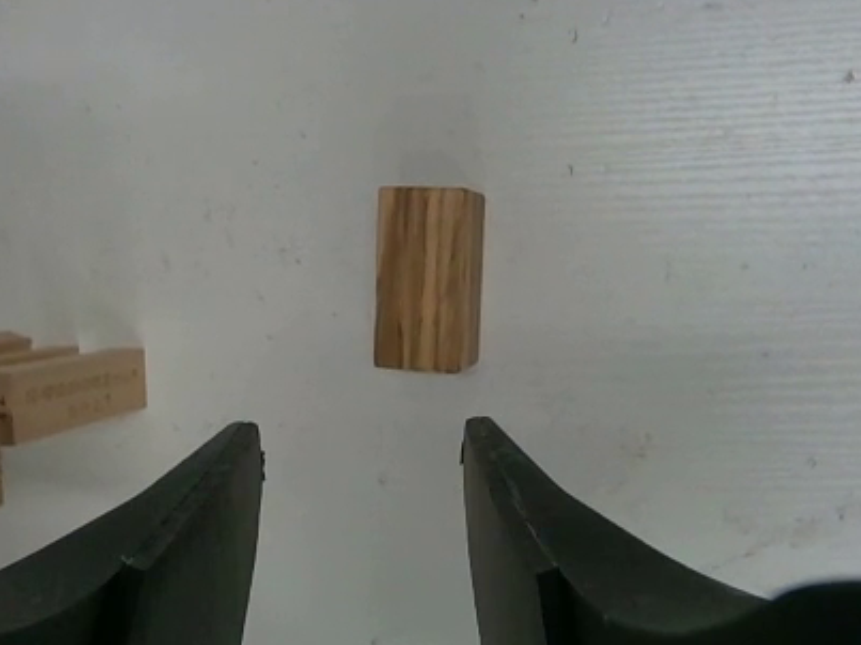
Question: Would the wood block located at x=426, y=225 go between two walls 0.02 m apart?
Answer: no

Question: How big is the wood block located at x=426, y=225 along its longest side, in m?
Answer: 0.058 m

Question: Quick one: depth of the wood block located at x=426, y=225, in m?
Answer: 0.272 m

